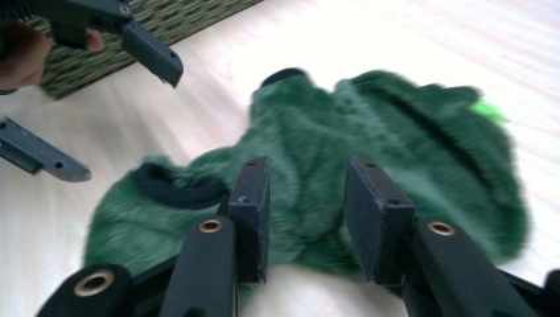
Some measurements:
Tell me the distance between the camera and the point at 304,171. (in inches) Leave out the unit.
6.3
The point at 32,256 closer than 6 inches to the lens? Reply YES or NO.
NO.
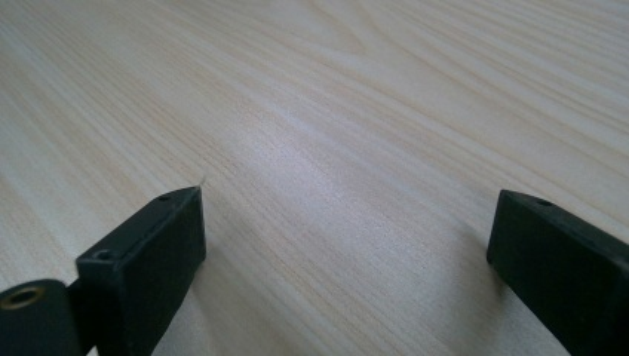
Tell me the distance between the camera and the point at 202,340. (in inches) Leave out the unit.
3.5
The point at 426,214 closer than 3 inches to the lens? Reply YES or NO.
NO.
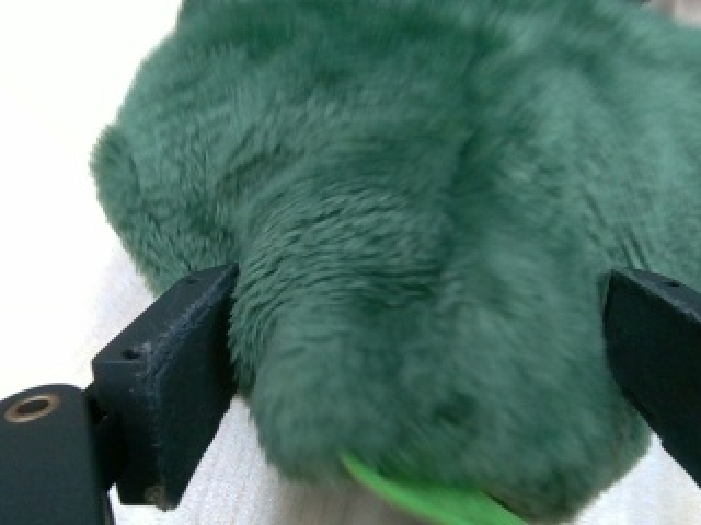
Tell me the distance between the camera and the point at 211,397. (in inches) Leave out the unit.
3.3
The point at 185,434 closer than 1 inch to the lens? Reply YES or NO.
NO.
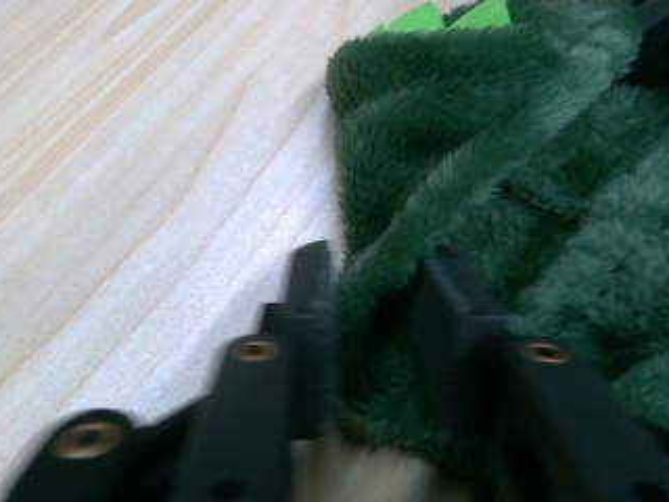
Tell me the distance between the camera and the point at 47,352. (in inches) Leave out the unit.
4.2
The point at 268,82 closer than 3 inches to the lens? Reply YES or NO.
NO.
